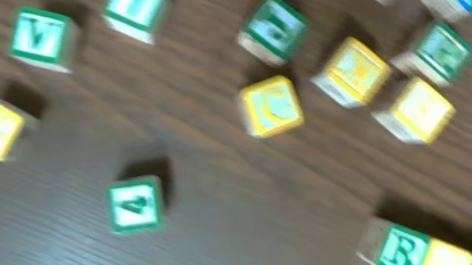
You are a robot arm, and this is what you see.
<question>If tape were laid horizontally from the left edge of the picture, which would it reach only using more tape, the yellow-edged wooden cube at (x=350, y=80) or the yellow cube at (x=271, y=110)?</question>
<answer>the yellow-edged wooden cube</answer>
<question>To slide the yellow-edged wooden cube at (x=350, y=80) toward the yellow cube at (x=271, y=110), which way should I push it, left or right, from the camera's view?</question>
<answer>left</answer>
